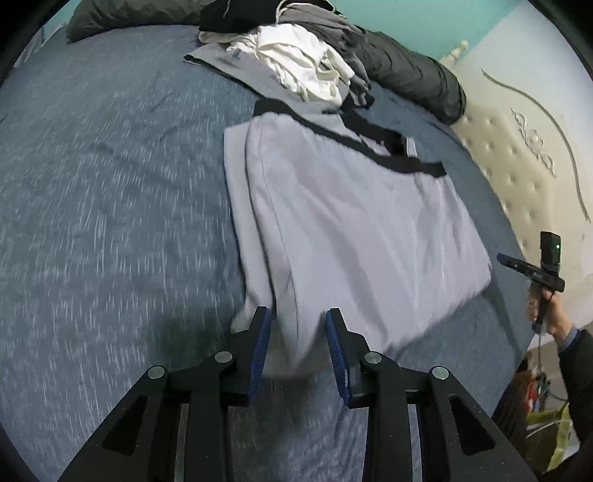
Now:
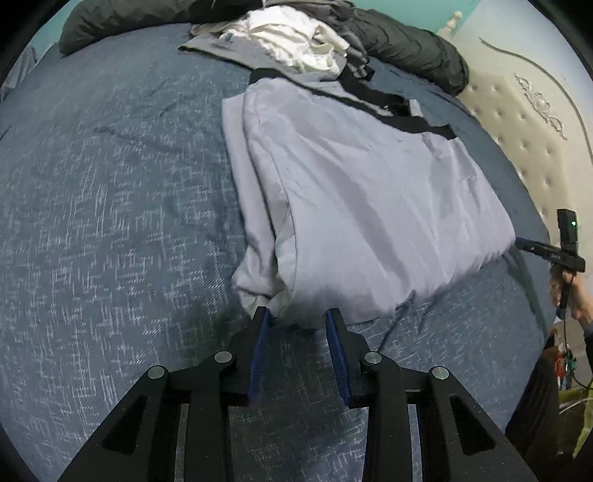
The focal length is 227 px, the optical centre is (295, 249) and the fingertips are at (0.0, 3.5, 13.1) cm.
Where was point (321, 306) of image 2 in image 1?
[312, 358]
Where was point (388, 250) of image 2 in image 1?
[371, 304]
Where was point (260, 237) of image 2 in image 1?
[259, 294]
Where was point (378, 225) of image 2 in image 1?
[365, 280]
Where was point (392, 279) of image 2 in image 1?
[373, 332]
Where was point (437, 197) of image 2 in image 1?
[421, 249]
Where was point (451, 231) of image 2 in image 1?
[431, 283]
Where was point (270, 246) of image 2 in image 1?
[269, 304]
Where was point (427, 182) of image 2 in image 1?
[414, 234]
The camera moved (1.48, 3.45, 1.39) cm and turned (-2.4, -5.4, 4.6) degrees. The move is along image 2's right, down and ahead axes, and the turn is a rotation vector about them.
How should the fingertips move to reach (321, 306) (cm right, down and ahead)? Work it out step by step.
Same point in image 1: (312, 358)
Lens distortion: too large to triangulate
Depth by eye ≈ 12.7 cm
Right of the camera = (x - centre x) * depth / focal length = (321 - 295) * 12.7 / 227 = 1.5 cm
Down from the camera = (y - centre y) * depth / focal length = (306 - 249) * 12.7 / 227 = 3.2 cm
From the fingertips = (right, down, depth) - fingertips = (1.5, 3.2, 12.7) - (0.0, 3.5, 13.1) = (1.5, -0.3, -0.4) cm
Between the fingers? yes
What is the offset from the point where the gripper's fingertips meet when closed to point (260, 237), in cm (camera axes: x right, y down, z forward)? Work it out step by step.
Same point in image 1: (259, 294)
Lens distortion: small
Corrected for the turn = (259, 294) rotated by (2.4, 5.4, -4.6) degrees = (284, 286)
Shift in y = 286 - 237 = 49 px
Pixels from centre = 286 - 249 = 37 px
Depth = (focal length * move down - pixels from centre * move ahead) / shift = (227 * 3.45 - 37 * 1.39) / 49 = (783.15 - 51.43) / 49 = 731.72 / 49 = 14.9 cm
Right of the camera = (x - centre x) * depth / focal length = (260 - 295) * 14.9 / 227 = -2.3 cm
Down from the camera = (y - centre y) * depth / focal length = (237 - 249) * 14.9 / 227 = -0.8 cm
From the fingertips = (right, down, depth) - fingertips = (-2.3, -0.8, 14.9) - (0.0, 3.5, 13.1) = (-2.3, -4.3, 1.8) cm
Between the fingers? no
